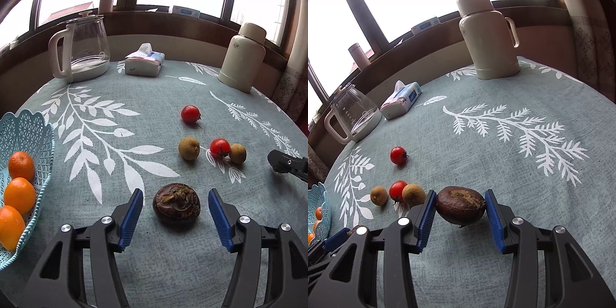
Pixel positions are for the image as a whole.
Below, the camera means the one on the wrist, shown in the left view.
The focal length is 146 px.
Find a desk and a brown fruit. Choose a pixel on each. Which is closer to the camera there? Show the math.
Desk: at (152, 95), depth ≈ 26.4 cm
Brown fruit: at (189, 149), depth ≈ 16.5 cm
Compare the depths: 16.5 < 26.4
Answer: brown fruit
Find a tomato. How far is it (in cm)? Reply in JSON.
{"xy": [190, 114], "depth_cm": 21.7}
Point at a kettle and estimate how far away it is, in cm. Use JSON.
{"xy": [81, 50], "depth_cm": 25.4}
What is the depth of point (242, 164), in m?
0.190
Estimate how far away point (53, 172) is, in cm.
12.8
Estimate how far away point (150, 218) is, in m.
0.123
